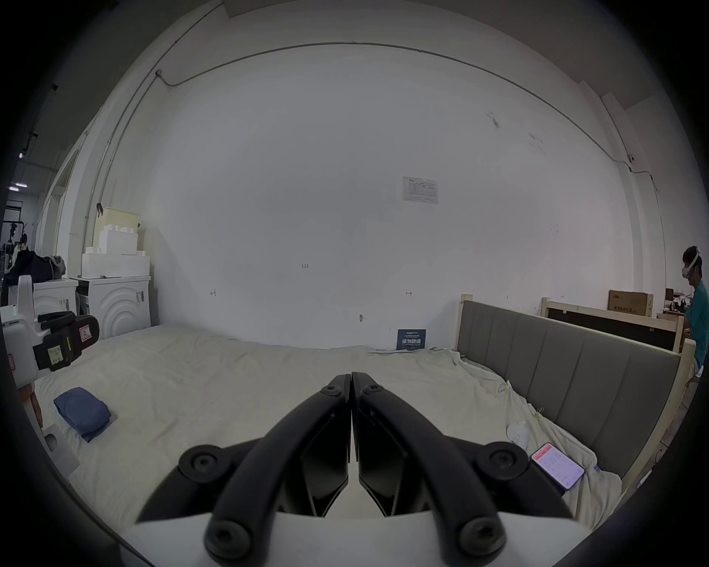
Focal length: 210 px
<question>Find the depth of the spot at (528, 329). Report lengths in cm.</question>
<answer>It's roughly 56.1 cm from the lens.</answer>
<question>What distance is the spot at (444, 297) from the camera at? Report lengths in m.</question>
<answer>Close to 1.210 m.</answer>
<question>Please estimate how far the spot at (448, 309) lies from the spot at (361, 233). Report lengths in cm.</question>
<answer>That's roughly 70.2 cm.</answer>
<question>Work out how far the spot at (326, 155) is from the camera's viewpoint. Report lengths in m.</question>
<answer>Depth: 1.158 m.</answer>
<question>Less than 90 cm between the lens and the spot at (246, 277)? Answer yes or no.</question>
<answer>No.</answer>
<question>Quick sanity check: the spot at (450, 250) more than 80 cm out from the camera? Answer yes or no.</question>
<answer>Yes.</answer>
